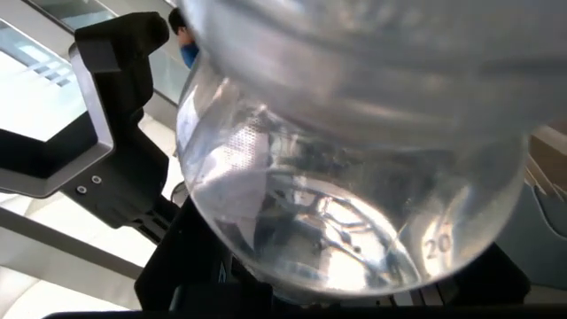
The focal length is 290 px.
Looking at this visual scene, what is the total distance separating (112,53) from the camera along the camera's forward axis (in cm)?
16.8

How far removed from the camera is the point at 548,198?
1.02 meters

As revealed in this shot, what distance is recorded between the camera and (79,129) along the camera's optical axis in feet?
0.72

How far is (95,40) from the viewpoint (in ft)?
0.53

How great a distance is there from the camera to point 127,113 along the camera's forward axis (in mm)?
214

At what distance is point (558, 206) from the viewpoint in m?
1.00

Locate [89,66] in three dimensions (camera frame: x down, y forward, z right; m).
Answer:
(-0.056, 0.176, -0.119)

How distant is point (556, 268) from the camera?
2.998 feet

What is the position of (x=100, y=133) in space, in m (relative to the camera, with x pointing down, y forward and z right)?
(-0.017, 0.207, -0.133)

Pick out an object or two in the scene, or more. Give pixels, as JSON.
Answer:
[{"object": "clear bottle", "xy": [355, 195]}]

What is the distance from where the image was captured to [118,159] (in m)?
0.22
